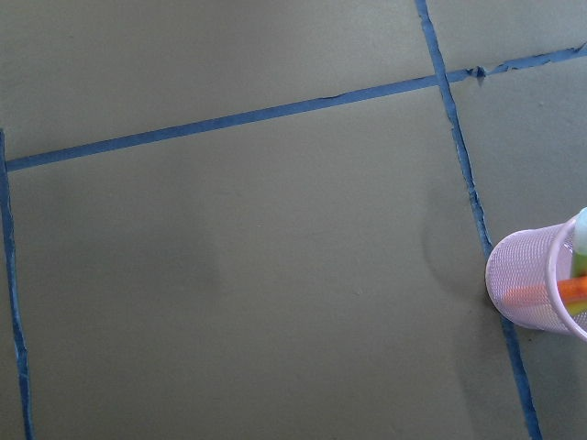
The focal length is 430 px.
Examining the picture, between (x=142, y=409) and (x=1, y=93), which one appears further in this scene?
(x=1, y=93)

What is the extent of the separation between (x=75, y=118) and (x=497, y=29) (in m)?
0.39

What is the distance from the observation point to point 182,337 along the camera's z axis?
35.4cm

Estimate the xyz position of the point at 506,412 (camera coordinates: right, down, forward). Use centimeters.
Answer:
(17.1, 15.3, 34.2)

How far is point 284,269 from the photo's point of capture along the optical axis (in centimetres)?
36.1

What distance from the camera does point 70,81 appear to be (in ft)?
1.27

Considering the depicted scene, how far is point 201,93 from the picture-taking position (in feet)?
1.26

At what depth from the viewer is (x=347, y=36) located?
0.39 m

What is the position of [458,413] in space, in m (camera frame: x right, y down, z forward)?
(0.132, 0.154, 0.342)

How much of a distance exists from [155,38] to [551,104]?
1.194ft

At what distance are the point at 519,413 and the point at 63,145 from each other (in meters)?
0.45

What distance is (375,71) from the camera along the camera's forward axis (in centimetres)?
38.6

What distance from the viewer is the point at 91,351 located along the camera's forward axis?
0.35m

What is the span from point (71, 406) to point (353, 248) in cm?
26.6

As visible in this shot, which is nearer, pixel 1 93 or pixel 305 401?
pixel 305 401

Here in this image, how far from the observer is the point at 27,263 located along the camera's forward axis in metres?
0.36

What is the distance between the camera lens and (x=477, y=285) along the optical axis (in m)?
0.36

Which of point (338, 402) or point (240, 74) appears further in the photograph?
point (240, 74)

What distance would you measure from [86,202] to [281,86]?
200mm

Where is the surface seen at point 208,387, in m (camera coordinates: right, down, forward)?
(-0.069, 0.134, 0.347)

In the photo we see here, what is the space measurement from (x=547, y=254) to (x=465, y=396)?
14.6 cm
